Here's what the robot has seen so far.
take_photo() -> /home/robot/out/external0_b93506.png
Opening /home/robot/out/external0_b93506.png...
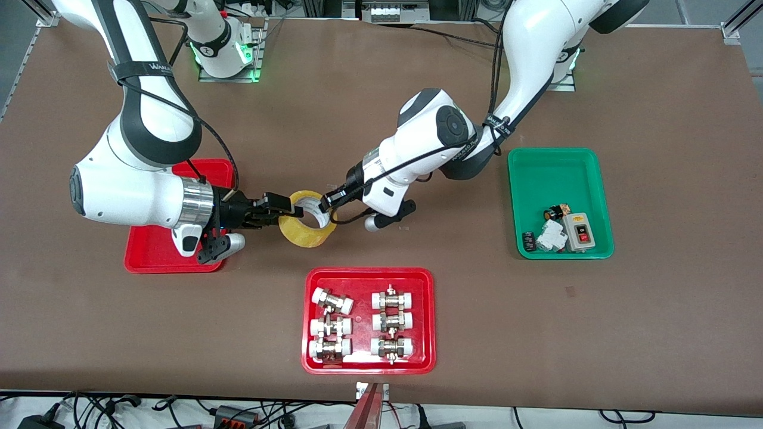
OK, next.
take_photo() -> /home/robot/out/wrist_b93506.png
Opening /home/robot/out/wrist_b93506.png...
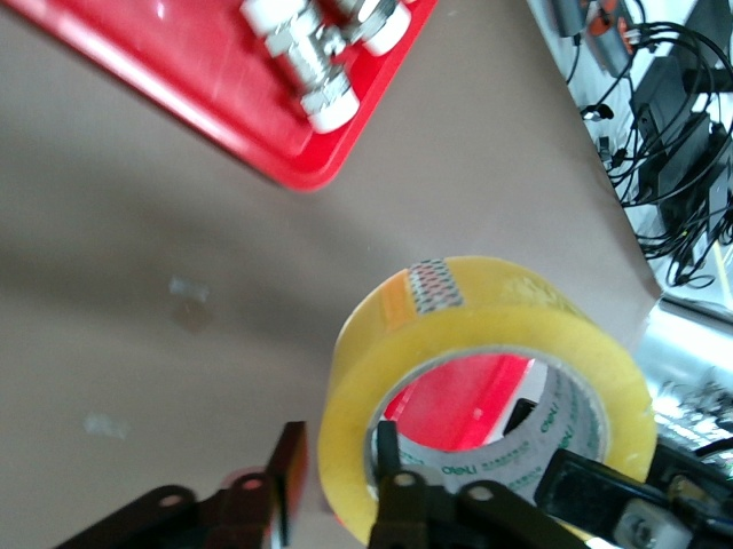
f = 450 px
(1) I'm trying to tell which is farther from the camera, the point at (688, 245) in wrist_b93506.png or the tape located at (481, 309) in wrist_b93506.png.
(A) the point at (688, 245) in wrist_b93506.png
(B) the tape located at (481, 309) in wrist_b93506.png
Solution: A
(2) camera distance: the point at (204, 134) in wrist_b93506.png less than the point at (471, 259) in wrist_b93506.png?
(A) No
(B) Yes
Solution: A
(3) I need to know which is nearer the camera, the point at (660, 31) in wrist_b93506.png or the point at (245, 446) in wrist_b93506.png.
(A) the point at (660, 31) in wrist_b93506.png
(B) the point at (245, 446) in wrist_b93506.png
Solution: B
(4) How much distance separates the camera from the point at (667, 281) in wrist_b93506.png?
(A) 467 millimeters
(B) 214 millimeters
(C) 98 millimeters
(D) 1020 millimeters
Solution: D
